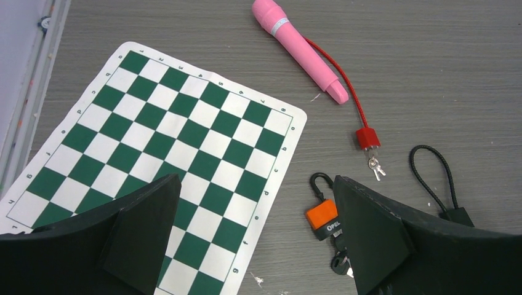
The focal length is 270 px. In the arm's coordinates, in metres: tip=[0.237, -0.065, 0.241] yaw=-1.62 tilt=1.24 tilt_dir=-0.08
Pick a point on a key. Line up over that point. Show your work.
Key: pixel (374, 165)
Going straight down, the gripper lands at: (243, 222)
Offset right in the image ≈ 0.201 m
Offset up in the image ≈ 0.086 m
Image right, in the arm's axes = (cos(yaw), sin(yaw)) = (cos(-1.62), sin(-1.62)) = (-0.049, -0.999)
Image up, in the arm's axes = (-sin(yaw), cos(yaw)) = (0.999, -0.049)
Move = offset right · image right + offset up · image up = 0.201 · (-0.049, -0.999) + 0.086 · (0.999, -0.049) = (0.076, -0.205) m
New position = tip + move = (0.237, -0.065) + (0.076, -0.205) = (0.313, -0.270) m
Distance to move = √(0.076² + (-0.205)²) = 0.219 m
Lined up before the move (within 0.02 m)? 0.219 ≥ 0.02, so no
